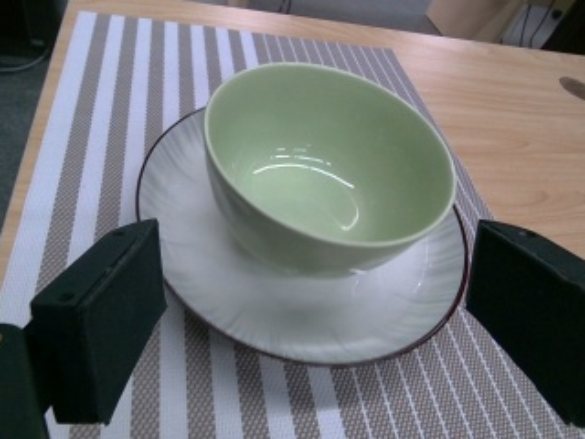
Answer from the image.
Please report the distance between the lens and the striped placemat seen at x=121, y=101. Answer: ~27.4 cm
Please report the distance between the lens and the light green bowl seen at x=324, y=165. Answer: ~25.1 cm
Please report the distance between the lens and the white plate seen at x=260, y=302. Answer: ~19.8 cm
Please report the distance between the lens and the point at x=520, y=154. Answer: ~35.3 cm
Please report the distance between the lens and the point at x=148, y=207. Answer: ~19.2 cm
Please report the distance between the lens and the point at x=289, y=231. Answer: ~14.9 cm
